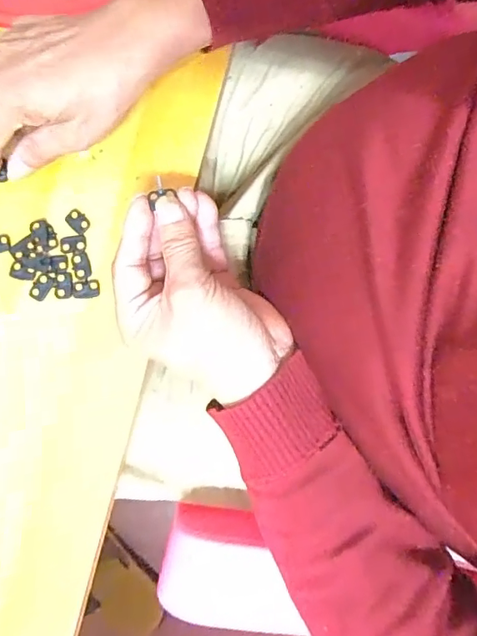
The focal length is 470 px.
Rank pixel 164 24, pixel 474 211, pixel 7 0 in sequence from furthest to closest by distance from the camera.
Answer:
pixel 7 0 → pixel 164 24 → pixel 474 211

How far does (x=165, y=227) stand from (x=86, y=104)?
91mm

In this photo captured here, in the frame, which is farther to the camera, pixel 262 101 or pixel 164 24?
pixel 262 101

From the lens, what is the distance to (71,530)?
0.335 meters

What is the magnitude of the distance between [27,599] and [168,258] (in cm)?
22.6

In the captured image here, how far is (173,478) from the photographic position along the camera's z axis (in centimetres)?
35.9

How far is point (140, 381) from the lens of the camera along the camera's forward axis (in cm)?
36.0

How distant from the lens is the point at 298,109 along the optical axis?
376mm

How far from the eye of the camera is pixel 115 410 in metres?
0.356

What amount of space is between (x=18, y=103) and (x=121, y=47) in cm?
6.8

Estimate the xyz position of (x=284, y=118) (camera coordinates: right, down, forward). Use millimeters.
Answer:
(40, -173, 380)

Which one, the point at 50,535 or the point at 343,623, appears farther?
the point at 50,535

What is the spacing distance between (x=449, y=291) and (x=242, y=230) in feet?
0.593

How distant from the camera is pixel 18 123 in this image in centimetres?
27.1

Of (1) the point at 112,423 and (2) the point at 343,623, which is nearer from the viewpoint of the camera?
(2) the point at 343,623

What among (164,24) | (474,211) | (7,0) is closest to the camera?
(474,211)

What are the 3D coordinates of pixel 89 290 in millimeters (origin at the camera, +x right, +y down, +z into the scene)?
(-102, -22, 329)

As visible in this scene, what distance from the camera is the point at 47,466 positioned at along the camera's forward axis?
1.129 feet

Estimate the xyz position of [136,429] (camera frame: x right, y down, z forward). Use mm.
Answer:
(-71, 73, 355)

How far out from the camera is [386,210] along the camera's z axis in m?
0.239

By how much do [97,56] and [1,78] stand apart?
54 millimetres

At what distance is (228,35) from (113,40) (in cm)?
8.4

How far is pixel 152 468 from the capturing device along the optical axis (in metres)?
0.357
